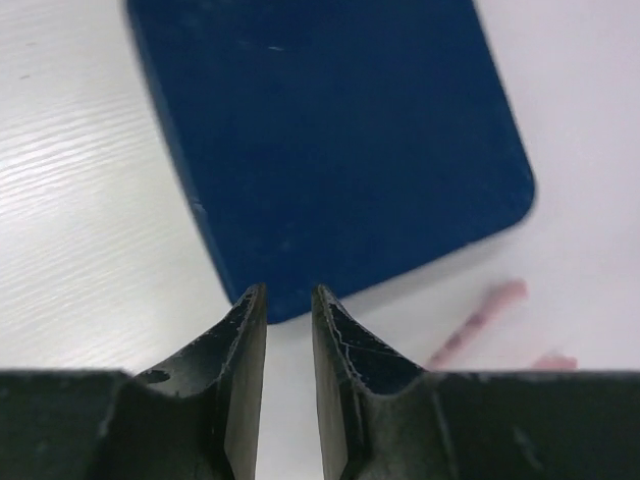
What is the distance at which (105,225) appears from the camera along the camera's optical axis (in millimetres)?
251

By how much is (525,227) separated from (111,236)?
281 mm

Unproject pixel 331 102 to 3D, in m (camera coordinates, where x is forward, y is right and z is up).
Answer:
(0.226, 0.006, 0.070)

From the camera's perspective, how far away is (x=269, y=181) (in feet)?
0.70

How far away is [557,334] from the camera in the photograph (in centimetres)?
32.6

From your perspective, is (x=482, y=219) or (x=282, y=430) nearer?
(x=482, y=219)

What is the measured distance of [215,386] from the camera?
6.4cm

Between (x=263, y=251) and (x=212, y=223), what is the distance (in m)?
0.03

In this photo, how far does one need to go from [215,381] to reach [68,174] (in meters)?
0.23

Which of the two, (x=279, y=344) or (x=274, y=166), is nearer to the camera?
(x=274, y=166)

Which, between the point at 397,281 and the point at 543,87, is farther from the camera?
the point at 543,87

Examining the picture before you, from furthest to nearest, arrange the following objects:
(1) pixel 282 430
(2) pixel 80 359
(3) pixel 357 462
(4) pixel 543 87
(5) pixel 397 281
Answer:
(4) pixel 543 87, (5) pixel 397 281, (1) pixel 282 430, (2) pixel 80 359, (3) pixel 357 462

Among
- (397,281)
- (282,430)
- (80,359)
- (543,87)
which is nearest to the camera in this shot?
(80,359)

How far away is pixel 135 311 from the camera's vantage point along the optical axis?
0.824ft

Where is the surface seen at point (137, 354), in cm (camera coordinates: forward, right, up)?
(25.0, -10.7, -6.7)

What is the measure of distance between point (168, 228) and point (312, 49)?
13.1 centimetres

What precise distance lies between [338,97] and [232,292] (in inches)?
4.44

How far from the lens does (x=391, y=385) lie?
7.1 centimetres

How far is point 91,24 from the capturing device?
26.0 centimetres

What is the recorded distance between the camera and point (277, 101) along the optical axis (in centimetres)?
21.9

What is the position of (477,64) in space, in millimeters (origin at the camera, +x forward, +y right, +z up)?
(253, 88, 98)

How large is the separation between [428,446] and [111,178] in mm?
261

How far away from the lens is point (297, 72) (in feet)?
0.73
